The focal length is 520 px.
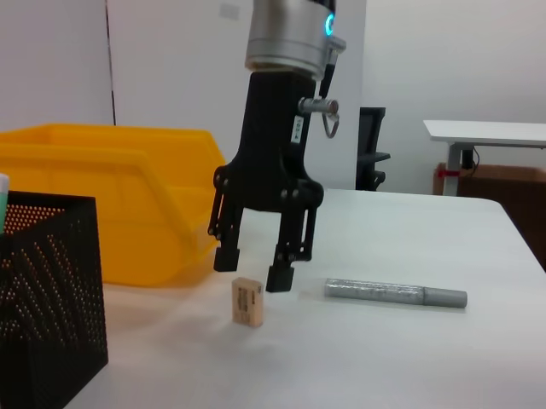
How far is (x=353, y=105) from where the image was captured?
2.610ft

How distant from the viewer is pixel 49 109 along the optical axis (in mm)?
712

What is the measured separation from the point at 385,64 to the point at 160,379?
8.318ft

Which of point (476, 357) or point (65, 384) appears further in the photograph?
point (476, 357)

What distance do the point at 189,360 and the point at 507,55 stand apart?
260.6cm

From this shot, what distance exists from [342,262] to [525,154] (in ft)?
8.129

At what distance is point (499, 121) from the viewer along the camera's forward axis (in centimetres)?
259.0

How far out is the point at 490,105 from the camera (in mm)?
2576

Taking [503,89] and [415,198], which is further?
[503,89]

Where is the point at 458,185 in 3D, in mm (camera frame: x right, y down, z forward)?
(839, -94, 2296)

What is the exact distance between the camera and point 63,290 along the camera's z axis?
281 millimetres

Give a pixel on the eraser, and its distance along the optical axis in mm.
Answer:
[248,302], 375 mm

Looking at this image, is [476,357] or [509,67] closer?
[476,357]

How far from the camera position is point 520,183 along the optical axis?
223.2 cm

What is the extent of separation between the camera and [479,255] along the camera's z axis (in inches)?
20.80

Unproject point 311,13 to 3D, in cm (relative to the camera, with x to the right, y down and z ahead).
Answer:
(2.7, -11.6, 31.3)

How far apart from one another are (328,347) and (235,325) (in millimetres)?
71

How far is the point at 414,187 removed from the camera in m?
2.758

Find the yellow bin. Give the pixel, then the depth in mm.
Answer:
(129, 200), 417 mm
